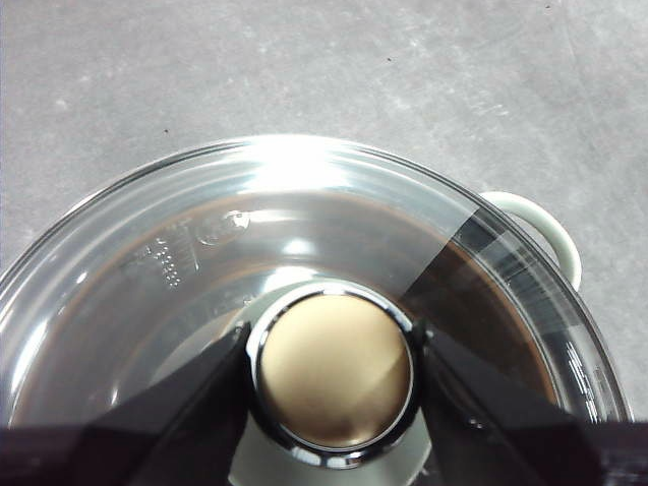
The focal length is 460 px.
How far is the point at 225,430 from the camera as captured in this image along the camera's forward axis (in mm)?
110

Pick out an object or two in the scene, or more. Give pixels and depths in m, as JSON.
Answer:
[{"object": "knob", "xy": [335, 370], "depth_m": 0.114}]

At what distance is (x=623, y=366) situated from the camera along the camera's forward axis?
330 mm

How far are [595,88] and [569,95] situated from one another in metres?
0.03

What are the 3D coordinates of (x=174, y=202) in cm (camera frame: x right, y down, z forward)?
(-6.5, -1.8, 20.4)

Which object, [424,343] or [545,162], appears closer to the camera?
[424,343]

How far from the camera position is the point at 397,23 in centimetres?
48.7

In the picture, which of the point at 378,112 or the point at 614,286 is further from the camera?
the point at 378,112

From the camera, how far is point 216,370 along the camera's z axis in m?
0.10

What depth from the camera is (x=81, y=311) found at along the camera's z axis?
0.614ft

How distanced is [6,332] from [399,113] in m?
0.35

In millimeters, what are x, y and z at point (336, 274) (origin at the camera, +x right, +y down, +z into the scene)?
(6, 15, 219)

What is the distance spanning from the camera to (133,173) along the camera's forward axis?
0.20 meters

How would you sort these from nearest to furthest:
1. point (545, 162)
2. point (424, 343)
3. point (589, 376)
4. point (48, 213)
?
point (424, 343) → point (589, 376) → point (48, 213) → point (545, 162)

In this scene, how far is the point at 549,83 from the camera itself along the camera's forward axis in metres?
0.46

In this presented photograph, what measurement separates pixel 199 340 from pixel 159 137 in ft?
0.77

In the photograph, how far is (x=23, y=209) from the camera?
0.34 meters

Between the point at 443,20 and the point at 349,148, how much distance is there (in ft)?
1.18
